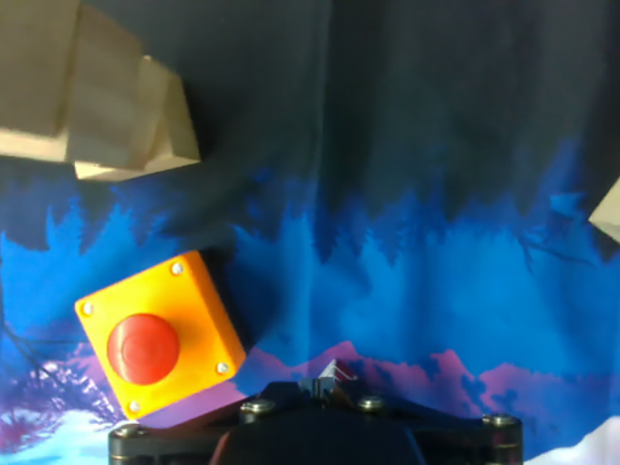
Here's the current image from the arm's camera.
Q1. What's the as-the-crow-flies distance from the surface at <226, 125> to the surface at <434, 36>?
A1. 151 mm

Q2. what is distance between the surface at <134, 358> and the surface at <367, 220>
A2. 170 mm

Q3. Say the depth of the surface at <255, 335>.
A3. 407 mm

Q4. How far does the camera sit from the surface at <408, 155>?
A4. 389 mm

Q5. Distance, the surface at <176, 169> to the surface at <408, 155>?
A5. 159 mm

